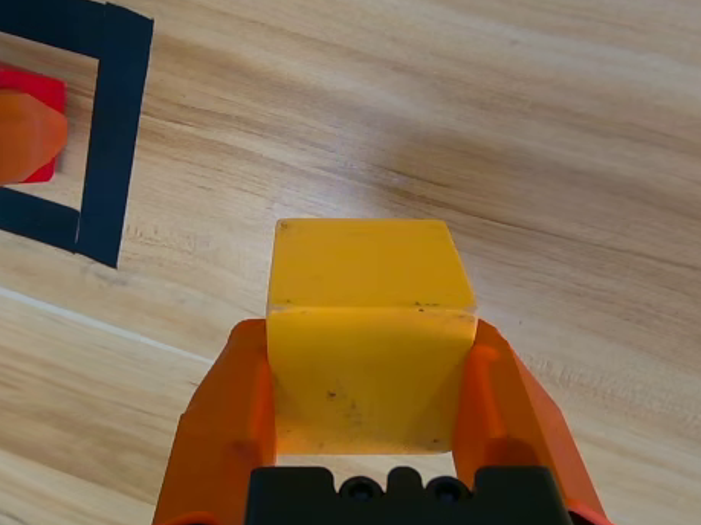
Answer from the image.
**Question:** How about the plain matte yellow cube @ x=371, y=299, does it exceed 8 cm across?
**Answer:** no

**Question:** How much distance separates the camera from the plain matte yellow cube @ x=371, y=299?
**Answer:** 119 mm

